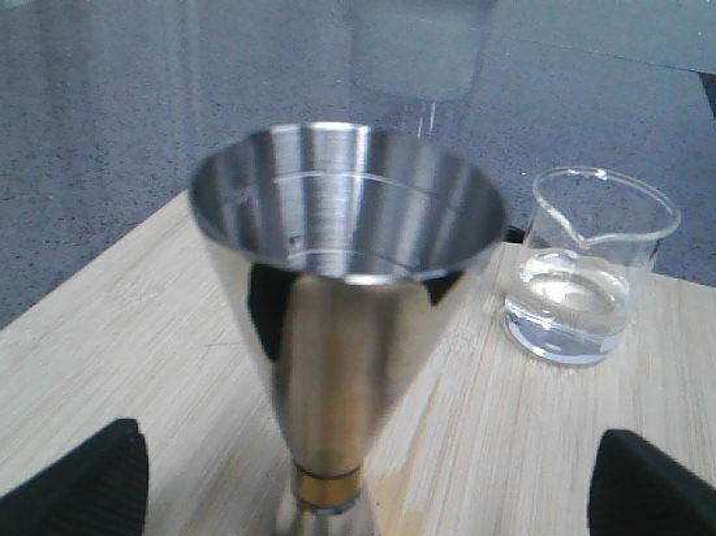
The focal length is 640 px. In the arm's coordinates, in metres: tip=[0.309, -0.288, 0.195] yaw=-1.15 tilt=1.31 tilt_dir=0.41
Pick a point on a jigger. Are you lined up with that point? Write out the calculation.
Jigger: pixel (350, 233)
Going straight down, the gripper lands at: (373, 468)
Offset right in the picture ≈ -0.007 m
Offset up in the picture ≈ 0.027 m
Picture right, in the arm's axes = (cos(yaw), sin(yaw)) = (cos(-1.15), sin(-1.15)) = (0.408, -0.913)
Picture up, in the arm's axes = (-sin(yaw), cos(yaw)) = (0.913, 0.408)
Move = offset right × picture right + offset up × picture up = -0.007 × (0.408, -0.913) + 0.027 × (0.913, 0.408) = (0.022, 0.017) m
New position = tip + move = (0.309, -0.288) + (0.022, 0.017) = (0.331, -0.271) m
Length of the move = √(0.022² + 0.017²) = 0.028 m
Lined up (within 0.02 m)? 0.028 ≥ 0.02, so no
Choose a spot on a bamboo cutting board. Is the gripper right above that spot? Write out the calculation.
Bamboo cutting board: pixel (483, 455)
Going straight down, the gripper lands at: (373, 468)
Offset right in the picture ≈ 0.040 m
Offset up in the picture ≈ 0.060 m
Picture right, in the arm's axes = (cos(yaw), sin(yaw)) = (cos(-1.15), sin(-1.15)) = (0.408, -0.913)
Picture up, in the arm's axes = (-sin(yaw), cos(yaw)) = (0.913, 0.408)
Move = offset right × picture right + offset up × picture up = 0.040 × (0.408, -0.913) + 0.060 × (0.913, 0.408) = (0.071, -0.012) m
New position = tip + move = (0.309, -0.288) + (0.071, -0.012) = (0.380, -0.300) m
Length of the move = √(0.071² + (-0.012)²) = 0.072 m
Lined up (within 0.02 m)? 0.072 ≥ 0.02, so no
